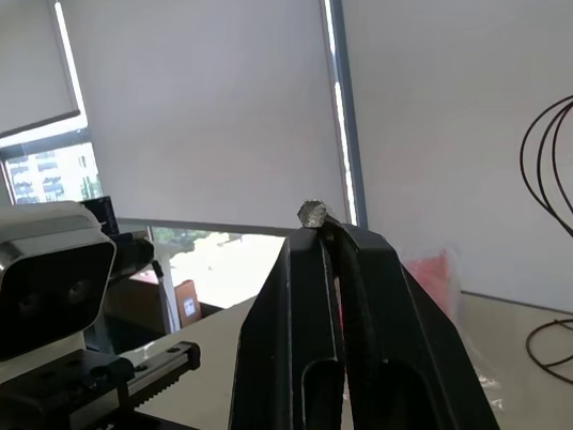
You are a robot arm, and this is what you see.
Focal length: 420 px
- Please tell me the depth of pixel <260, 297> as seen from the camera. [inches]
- 2.9 inches
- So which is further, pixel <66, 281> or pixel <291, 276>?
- pixel <66, 281>
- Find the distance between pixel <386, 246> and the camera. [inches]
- 3.2 inches
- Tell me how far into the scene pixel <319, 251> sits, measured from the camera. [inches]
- 3.2 inches
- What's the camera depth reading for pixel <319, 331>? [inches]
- 2.5 inches
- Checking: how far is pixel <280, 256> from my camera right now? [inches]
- 3.2 inches
